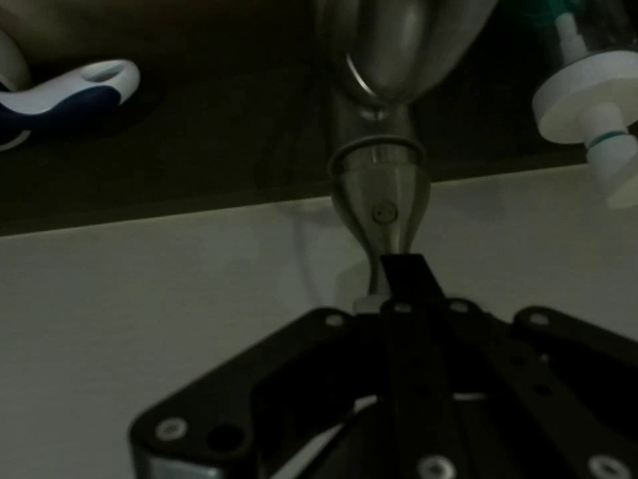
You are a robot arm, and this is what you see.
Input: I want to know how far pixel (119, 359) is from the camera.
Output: It's roughly 35.0 cm from the lens.
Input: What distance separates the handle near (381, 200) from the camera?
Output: Somewhere near 21.9 cm.
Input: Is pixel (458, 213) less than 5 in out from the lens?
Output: no
